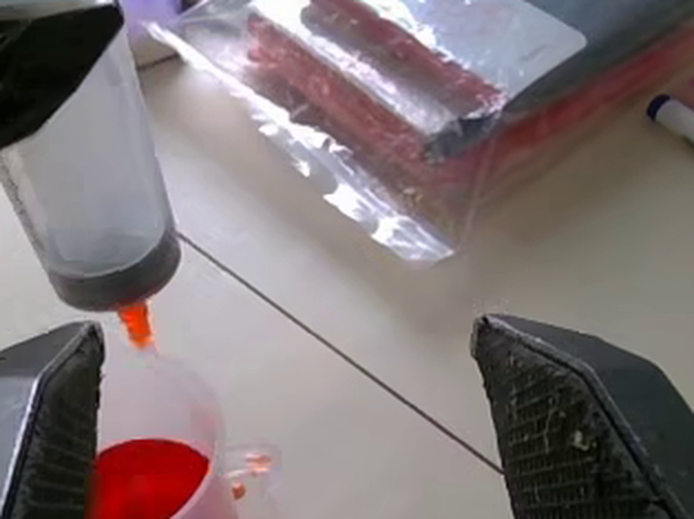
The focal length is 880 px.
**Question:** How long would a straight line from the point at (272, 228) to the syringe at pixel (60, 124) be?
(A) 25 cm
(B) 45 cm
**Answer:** A

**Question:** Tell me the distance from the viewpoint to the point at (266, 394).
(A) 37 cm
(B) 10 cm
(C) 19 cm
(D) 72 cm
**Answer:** A

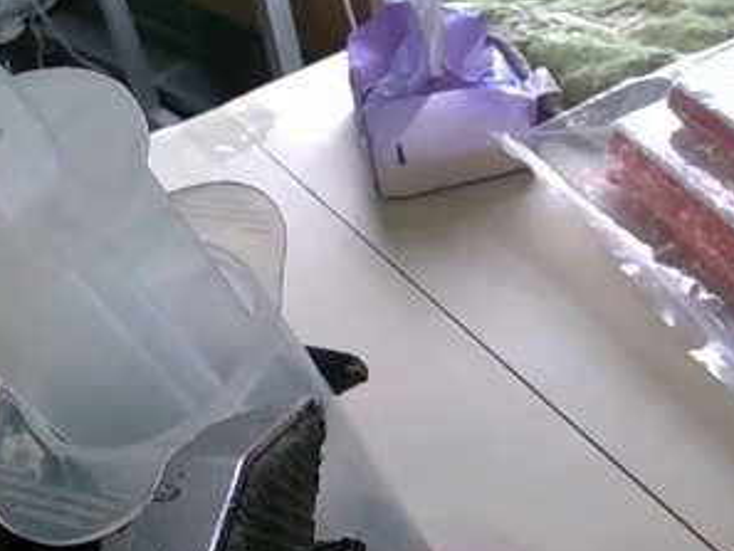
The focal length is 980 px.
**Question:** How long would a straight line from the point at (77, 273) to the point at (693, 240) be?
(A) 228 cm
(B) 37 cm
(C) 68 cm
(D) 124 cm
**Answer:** B

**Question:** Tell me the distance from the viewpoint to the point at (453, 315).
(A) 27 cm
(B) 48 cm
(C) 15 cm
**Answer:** B

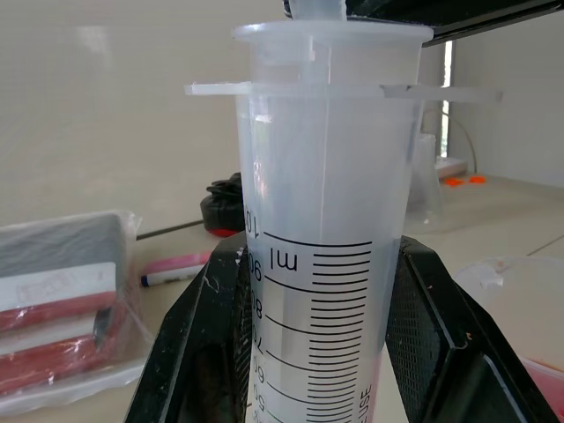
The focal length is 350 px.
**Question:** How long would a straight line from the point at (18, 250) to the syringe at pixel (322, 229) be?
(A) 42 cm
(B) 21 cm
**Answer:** A

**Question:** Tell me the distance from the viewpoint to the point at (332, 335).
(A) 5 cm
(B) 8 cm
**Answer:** B

